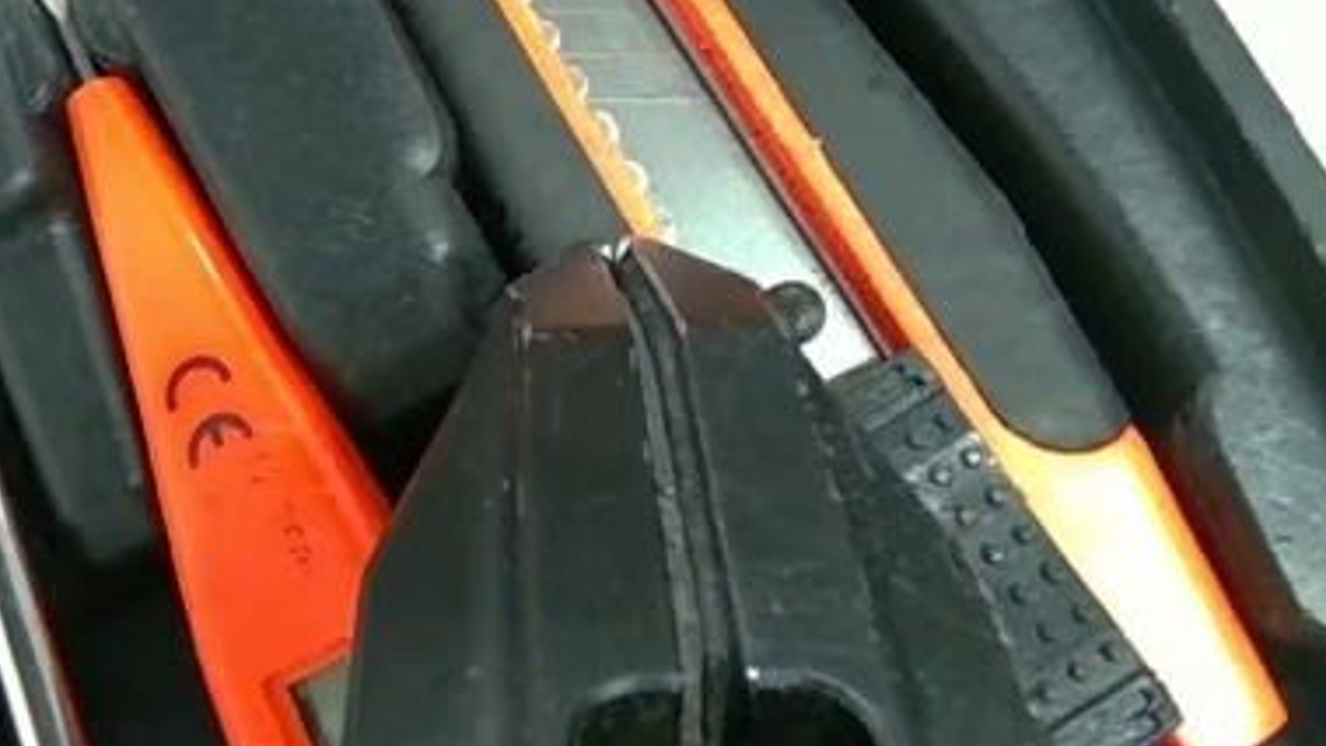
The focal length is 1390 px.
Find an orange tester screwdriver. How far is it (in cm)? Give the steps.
Location: (208, 408)
Opposite edges: (148, 441), (321, 396)
Apparent size = sqrt((321 - 148)**2 + (441 - 396)**2) = 179 px
True size ~ 1.4 cm
Depth = focal length * true size / apparent size = 1390 * 1.4 / 179 = 10.9 cm
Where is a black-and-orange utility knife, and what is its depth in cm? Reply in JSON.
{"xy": [593, 61], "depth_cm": 11.3}
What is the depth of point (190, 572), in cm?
10.1
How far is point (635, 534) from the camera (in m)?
0.065
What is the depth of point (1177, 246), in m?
0.100
